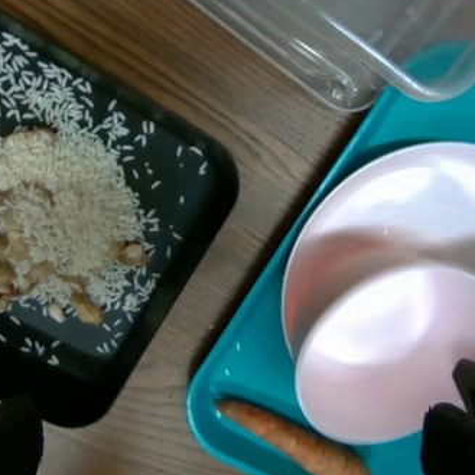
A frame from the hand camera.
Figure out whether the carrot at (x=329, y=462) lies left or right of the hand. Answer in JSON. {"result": "right"}
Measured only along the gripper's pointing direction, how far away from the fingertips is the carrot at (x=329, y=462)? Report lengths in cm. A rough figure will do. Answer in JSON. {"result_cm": 15}
